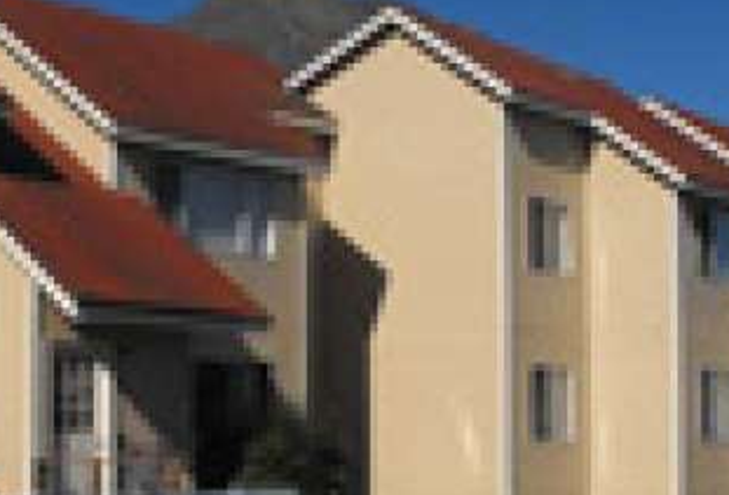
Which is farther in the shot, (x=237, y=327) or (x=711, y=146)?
(x=711, y=146)

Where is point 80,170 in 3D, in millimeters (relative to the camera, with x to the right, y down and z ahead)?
(-4099, -1122, 26655)

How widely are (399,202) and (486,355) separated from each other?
314cm

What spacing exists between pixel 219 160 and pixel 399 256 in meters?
5.13

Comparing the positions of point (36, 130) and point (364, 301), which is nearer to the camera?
point (36, 130)

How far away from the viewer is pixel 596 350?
33.3 m

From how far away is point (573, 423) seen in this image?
107ft

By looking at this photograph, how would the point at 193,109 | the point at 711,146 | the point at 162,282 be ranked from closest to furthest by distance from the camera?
1. the point at 162,282
2. the point at 193,109
3. the point at 711,146

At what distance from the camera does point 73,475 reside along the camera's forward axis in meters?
23.8

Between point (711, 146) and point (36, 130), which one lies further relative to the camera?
point (711, 146)

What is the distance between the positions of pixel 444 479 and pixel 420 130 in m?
6.00

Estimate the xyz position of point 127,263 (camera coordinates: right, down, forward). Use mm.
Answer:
(-3091, 211, 24060)

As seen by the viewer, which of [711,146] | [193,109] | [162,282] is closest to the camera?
[162,282]

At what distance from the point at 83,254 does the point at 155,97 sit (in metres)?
5.65

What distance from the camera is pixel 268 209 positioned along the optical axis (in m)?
29.2

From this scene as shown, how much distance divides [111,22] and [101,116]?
611 centimetres

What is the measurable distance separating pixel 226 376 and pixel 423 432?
511cm

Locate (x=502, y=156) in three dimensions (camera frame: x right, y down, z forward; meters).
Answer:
(2.30, -1.52, 31.15)

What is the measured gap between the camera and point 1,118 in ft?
79.5

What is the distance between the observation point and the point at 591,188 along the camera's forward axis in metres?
33.4

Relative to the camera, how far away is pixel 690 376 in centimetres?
3284

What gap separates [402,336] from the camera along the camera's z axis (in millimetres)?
31947

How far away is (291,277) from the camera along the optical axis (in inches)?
1159
